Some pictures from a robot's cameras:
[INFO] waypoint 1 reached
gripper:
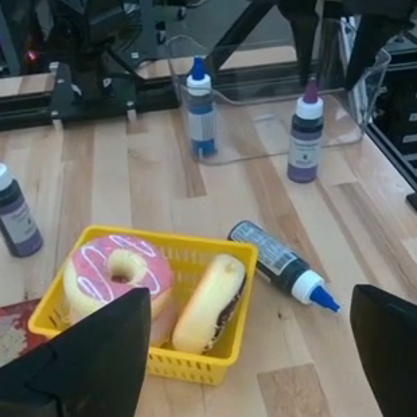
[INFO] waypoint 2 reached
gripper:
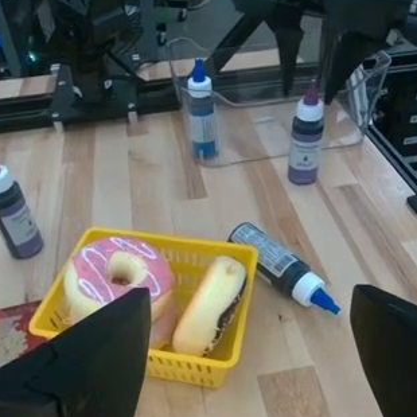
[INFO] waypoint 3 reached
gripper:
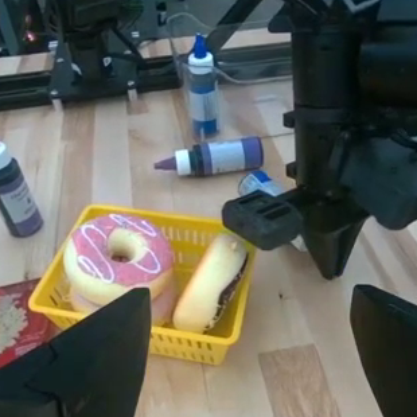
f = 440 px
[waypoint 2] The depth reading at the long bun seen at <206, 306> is 11.8 inches.
